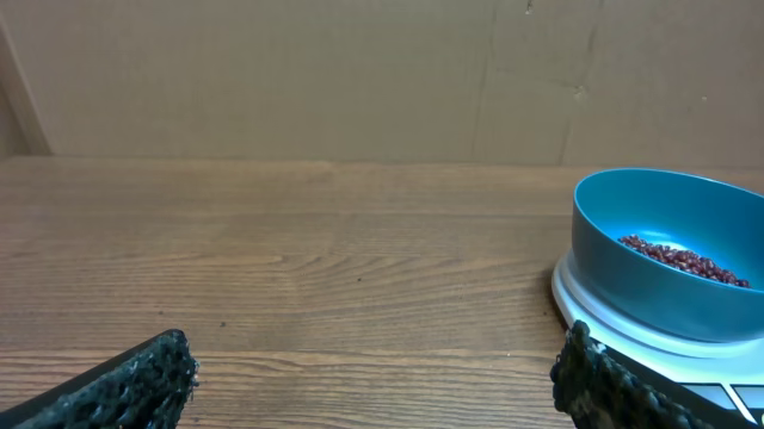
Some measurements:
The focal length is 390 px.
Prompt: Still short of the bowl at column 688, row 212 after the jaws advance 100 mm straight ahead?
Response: yep

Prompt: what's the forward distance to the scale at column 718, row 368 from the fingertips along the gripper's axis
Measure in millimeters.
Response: approximately 122 mm

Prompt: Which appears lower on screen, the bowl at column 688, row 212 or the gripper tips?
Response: the gripper tips

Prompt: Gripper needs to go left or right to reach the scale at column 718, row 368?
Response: right

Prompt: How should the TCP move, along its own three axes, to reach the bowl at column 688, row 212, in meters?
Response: right: 0.276 m; down: 0.078 m; forward: 0.243 m

